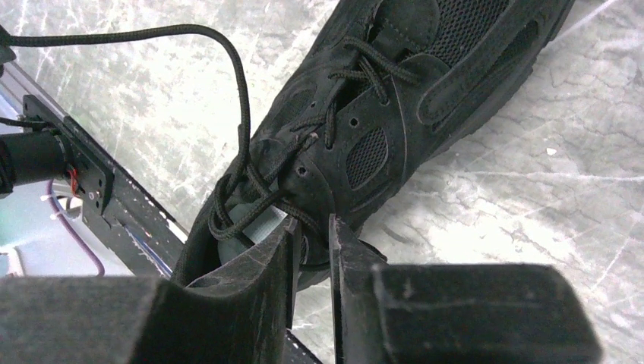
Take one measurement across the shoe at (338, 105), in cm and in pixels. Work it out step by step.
Physical span ~ 7.7 cm
Endpoints: (298, 67), (411, 175)
Apparent span = sqrt((411 - 298)**2 + (175 - 67)**2) = 156 px
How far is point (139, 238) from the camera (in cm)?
39.9
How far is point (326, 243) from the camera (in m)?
0.16
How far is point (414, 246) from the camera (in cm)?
22.9
